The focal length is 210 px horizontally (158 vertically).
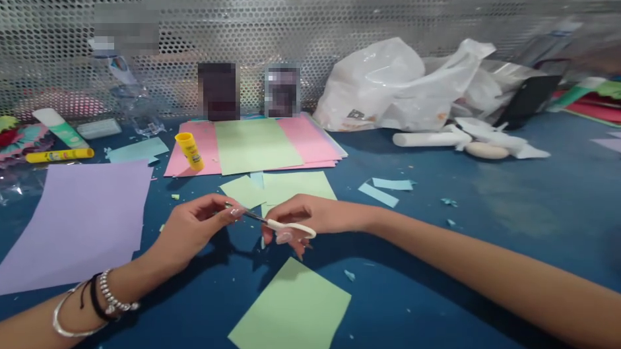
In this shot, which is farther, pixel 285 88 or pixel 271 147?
pixel 285 88

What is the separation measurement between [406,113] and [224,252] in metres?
0.461

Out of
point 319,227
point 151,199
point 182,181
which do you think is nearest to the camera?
point 319,227

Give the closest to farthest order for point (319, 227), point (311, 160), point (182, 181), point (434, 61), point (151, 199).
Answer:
point (319, 227), point (151, 199), point (182, 181), point (311, 160), point (434, 61)

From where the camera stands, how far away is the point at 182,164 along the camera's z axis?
335 millimetres

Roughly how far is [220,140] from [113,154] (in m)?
0.215

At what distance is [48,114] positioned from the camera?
0.760 feet

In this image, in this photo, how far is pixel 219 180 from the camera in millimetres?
326

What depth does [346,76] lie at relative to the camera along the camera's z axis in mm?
420

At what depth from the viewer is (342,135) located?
1.588ft

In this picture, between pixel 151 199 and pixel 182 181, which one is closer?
pixel 151 199

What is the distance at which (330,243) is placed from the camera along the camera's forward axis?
27.9cm

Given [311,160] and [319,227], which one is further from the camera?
[311,160]

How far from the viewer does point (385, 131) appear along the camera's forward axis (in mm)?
531

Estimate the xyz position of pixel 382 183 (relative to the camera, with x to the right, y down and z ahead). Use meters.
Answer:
(0.111, 0.016, 0.393)

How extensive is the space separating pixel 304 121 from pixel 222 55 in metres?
0.659

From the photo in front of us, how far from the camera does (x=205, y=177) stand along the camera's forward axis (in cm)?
32.4

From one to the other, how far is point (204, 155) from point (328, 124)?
0.287 metres

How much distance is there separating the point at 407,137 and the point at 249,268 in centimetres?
41.2

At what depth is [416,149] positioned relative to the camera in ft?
1.599

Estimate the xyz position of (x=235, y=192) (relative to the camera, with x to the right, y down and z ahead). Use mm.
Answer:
(-116, 40, 314)

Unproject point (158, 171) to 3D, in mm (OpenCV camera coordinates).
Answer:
(-263, -2, 311)

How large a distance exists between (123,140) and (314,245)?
449mm
